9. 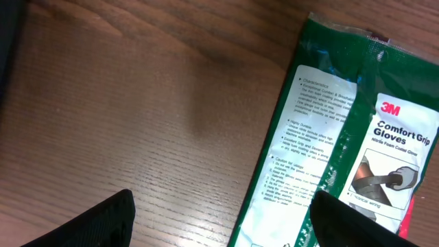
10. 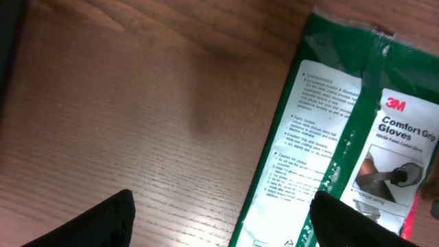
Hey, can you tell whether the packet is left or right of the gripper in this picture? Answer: right
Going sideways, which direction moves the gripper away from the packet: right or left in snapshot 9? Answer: left
